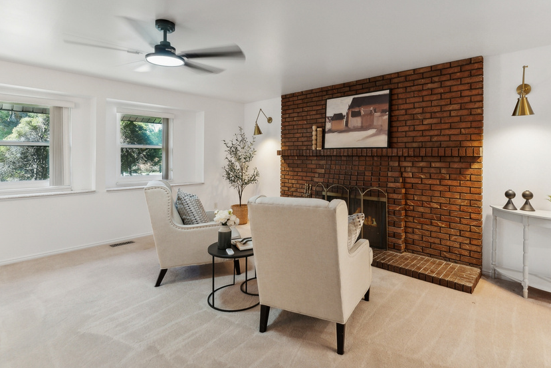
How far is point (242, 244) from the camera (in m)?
2.665
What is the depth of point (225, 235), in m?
2.570
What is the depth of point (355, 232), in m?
2.186
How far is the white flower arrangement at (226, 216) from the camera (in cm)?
258.0
